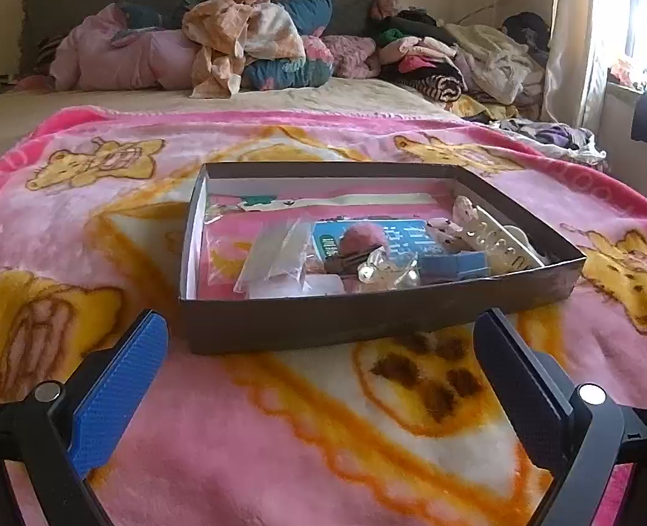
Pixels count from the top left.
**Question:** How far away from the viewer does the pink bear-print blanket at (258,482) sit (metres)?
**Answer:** 0.148 metres

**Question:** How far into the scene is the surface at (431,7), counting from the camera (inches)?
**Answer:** 78.7 inches

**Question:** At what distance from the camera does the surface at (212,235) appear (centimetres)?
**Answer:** 30.5 centimetres

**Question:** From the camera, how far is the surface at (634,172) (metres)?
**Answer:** 1.278 metres

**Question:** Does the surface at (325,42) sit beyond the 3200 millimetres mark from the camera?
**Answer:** No

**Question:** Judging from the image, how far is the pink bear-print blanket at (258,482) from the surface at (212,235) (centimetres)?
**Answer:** 20.8 centimetres

